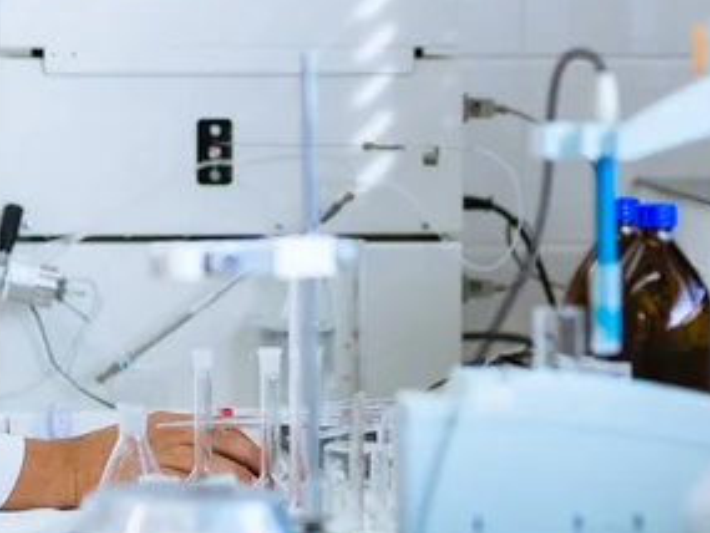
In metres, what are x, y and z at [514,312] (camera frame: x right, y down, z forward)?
(0.22, 0.06, 2.81)

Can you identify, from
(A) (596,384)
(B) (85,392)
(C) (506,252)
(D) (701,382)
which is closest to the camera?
(A) (596,384)

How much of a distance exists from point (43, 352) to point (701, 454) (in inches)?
48.6

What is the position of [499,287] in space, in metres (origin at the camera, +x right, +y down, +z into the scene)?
(0.19, 0.03, 2.68)

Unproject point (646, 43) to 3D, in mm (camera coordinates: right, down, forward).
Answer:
(403, -309, 2821)

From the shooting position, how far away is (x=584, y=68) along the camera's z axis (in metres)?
2.84

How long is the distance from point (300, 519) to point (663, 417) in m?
0.27

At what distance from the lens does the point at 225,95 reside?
2341mm

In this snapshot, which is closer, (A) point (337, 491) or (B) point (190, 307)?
(A) point (337, 491)

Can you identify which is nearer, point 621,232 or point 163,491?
point 163,491

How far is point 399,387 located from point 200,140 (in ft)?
1.21

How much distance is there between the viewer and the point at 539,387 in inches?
48.5

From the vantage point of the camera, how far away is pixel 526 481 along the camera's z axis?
122 cm

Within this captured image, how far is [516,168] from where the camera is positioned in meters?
2.78

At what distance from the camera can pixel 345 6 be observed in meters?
2.35

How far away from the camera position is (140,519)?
4.06ft

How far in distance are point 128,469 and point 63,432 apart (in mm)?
378

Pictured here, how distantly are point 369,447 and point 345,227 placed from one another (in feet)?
2.31

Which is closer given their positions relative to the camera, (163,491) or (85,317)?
(163,491)

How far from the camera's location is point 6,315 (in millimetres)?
2317

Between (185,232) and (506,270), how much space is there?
1.92 feet

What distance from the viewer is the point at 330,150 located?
2.34 metres

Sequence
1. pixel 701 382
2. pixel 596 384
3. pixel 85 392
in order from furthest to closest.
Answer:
pixel 85 392, pixel 701 382, pixel 596 384
